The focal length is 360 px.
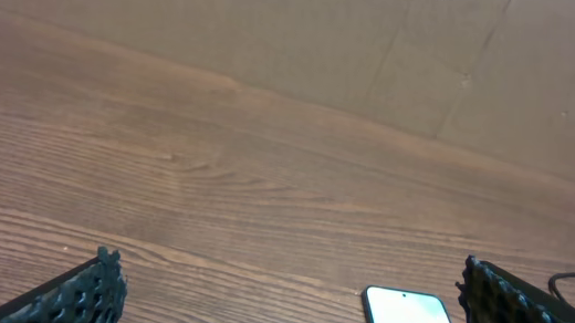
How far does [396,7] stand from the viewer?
0.540 m

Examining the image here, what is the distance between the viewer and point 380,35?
1.849ft

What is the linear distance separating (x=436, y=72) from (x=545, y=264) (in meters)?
0.325

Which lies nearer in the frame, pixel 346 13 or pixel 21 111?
pixel 21 111

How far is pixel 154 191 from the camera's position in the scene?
343mm

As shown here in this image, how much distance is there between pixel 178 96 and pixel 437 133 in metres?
0.452

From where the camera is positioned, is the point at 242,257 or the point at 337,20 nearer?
the point at 242,257

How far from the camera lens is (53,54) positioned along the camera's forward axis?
50.1 centimetres

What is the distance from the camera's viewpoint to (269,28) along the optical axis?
1.858ft

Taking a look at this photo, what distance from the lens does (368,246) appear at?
36.7 centimetres

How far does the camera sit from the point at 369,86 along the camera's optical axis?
60.8cm

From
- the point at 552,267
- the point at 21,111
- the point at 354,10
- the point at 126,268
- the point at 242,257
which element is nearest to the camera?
the point at 126,268

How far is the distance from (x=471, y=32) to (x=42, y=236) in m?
0.611

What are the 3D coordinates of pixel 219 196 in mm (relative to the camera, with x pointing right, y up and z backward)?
(-68, -35, -365)

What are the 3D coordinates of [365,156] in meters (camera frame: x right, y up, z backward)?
(0.113, 0.008, -0.519)

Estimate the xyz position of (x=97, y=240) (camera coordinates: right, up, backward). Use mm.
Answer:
(-148, -62, -285)

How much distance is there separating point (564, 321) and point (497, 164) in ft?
2.174

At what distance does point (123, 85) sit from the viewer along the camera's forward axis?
48.6 centimetres

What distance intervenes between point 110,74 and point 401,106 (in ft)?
1.530

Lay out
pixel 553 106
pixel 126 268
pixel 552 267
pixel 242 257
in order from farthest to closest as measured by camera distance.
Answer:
1. pixel 553 106
2. pixel 552 267
3. pixel 242 257
4. pixel 126 268

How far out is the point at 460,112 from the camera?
0.625 metres

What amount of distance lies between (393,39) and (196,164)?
0.376 metres

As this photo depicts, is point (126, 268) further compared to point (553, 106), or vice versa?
point (553, 106)
